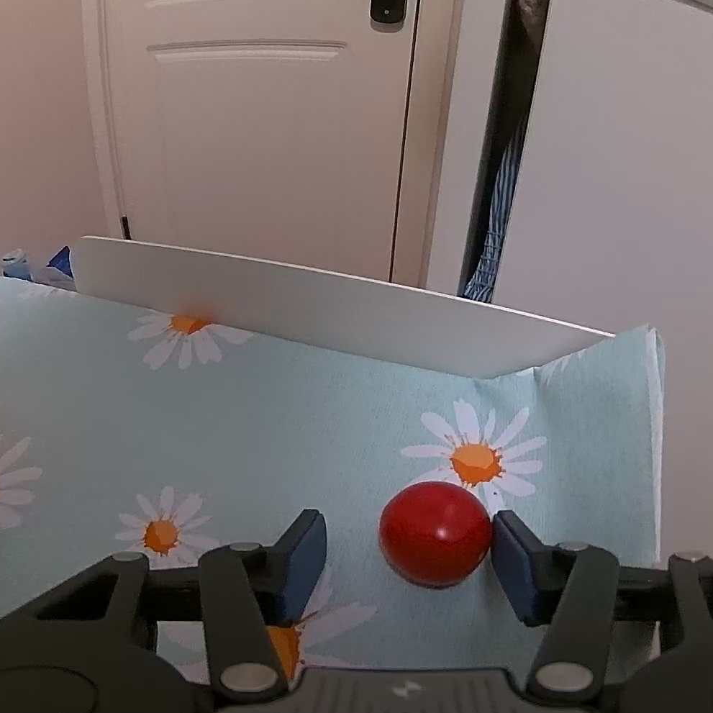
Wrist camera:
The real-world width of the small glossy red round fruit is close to 32 millimeters.
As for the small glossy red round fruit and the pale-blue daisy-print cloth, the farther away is the pale-blue daisy-print cloth.
